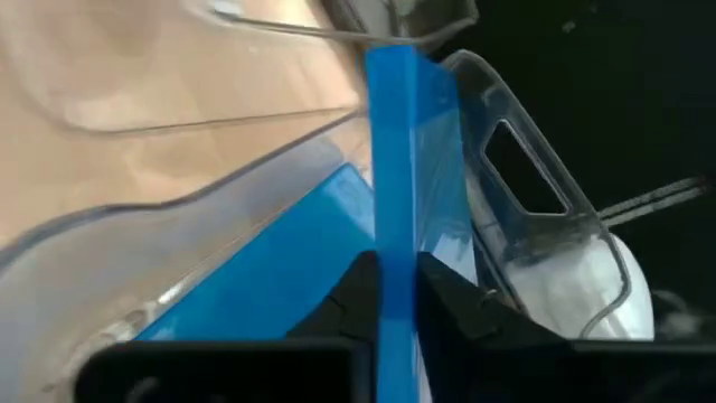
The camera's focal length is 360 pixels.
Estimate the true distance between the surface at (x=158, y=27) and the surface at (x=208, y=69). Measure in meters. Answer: about 0.035 meters
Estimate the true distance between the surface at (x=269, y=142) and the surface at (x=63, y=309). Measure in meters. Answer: about 0.134 meters
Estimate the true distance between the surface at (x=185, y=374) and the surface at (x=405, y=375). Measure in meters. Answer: about 0.065 meters
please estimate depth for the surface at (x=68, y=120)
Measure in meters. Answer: about 0.165 meters
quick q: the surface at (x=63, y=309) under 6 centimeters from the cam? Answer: no
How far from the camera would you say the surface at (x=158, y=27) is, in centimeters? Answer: about 21.3 centimeters
